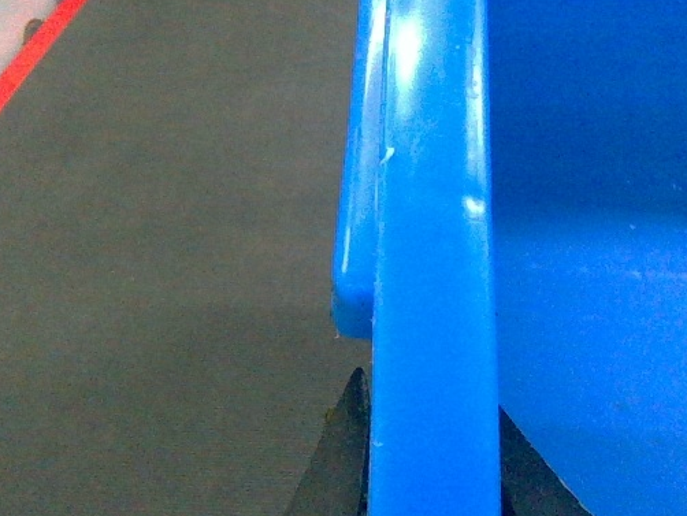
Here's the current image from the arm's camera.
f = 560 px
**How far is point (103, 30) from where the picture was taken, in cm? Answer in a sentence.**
The estimated depth of point (103, 30) from the camera is 78.1 centimeters.

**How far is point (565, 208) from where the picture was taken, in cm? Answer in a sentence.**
The estimated depth of point (565, 208) from the camera is 25.3 centimeters.

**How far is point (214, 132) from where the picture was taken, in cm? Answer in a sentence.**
The estimated depth of point (214, 132) from the camera is 60.1 centimeters.

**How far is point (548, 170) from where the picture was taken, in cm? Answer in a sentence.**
The estimated depth of point (548, 170) from the camera is 25.7 centimeters.

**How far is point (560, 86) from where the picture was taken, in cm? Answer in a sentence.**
The estimated depth of point (560, 86) from the camera is 24.6 centimeters.

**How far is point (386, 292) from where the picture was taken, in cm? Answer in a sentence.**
The estimated depth of point (386, 292) from the camera is 6.9 centimeters.

